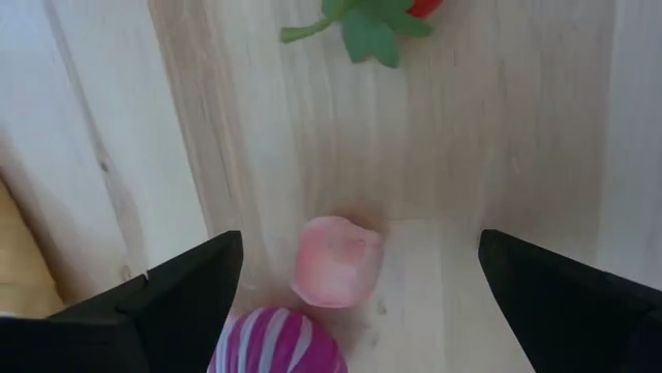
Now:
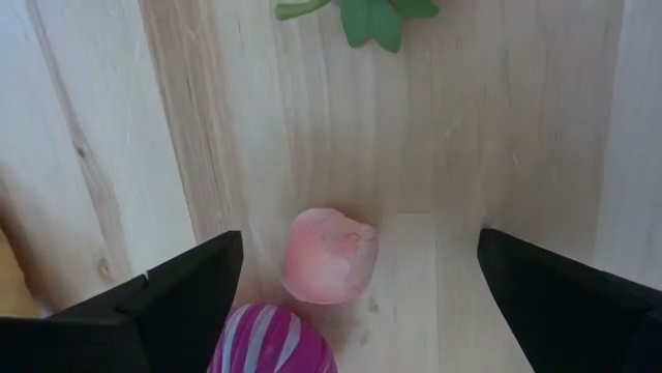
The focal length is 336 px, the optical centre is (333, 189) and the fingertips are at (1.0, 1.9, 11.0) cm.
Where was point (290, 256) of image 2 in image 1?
[300, 262]
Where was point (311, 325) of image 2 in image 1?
[323, 328]
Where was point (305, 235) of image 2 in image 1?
[314, 242]
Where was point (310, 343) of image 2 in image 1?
[321, 345]
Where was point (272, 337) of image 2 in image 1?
[284, 340]
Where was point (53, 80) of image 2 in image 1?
[79, 101]
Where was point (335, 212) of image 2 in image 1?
[342, 220]
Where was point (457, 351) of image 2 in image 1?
[463, 351]
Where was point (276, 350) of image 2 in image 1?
[288, 353]
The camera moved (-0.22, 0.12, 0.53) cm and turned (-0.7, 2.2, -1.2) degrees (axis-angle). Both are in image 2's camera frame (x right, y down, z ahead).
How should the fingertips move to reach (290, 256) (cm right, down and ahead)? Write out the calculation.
Same point in image 1: (300, 262)
Lens distortion: small
With the camera's turn undone = (300, 262) rotated by (0.7, -2.2, 1.2) degrees = (286, 257)
Shift in x = 286 - 290 = -4 px, too small to triangulate
Depth ≈ 10.8 cm
Right of the camera = (x - centre x) × depth / focal length = (290 - 333) × 10.8 / 336 = -1.4 cm
Down from the camera = (y - centre y) × depth / focal length = (256 - 189) × 10.8 / 336 = 2.2 cm
From the fingertips = (right, down, depth) - fingertips = (-1.4, 2.2, 10.8) - (1.0, 1.9, 11.0) = (-2.4, 0.3, -0.2) cm
If I closed now, would that point be between the fingertips? maybe
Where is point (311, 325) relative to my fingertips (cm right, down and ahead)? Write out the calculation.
Same point in image 1: (323, 328)
Lens distortion: small
With the camera's turn undone = (323, 328) rotated by (0.7, -2.2, 1.2) degrees = (307, 323)
Shift in x = 307 - 311 = -4 px, too small to triangulate
Depth ≈ 12.4 cm
Right of the camera = (x - centre x) × depth / focal length = (311 - 333) × 12.4 / 336 = -0.8 cm
Down from the camera = (y - centre y) × depth / focal length = (325 - 189) × 12.4 / 336 = 5.0 cm
From the fingertips = (right, down, depth) - fingertips = (-0.8, 5.0, 12.4) - (1.0, 1.9, 11.0) = (-1.8, 3.1, 1.4) cm
If I closed now, would that point be between the fingertips? no
